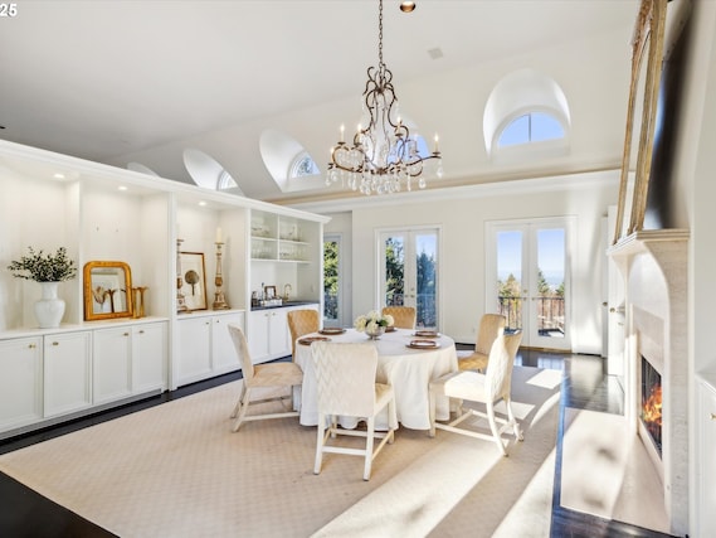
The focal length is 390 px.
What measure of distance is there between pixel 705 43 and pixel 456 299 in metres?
5.55

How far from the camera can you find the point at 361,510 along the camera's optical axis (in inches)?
85.2

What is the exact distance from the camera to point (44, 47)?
174 inches

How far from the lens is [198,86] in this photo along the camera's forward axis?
18.0 ft

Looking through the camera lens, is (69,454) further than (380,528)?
Yes

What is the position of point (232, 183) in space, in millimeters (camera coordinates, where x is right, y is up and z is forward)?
(-3129, 2129, 9647)

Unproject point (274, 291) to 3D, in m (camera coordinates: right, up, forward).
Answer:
(-1.48, -0.41, 6.92)

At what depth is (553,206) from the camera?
249 inches

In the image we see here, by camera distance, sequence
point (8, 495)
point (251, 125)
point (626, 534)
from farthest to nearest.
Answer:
point (251, 125), point (8, 495), point (626, 534)

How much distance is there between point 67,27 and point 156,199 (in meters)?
1.91

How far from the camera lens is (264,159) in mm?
7984

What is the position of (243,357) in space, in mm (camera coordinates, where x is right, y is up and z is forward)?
(-973, -750, 3297)

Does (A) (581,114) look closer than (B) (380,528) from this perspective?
No

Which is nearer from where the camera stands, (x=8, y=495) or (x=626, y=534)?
(x=626, y=534)

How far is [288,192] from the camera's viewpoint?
8.66 metres

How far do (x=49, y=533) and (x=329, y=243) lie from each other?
6.99 meters

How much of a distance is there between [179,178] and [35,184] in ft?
18.2

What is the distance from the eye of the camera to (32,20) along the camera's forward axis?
13.1ft

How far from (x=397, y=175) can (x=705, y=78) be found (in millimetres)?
2201

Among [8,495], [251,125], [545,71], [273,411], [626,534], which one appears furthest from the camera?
[251,125]

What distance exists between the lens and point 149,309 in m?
4.67

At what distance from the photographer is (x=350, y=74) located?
17.2 ft

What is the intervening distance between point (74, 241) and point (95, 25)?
2.28m
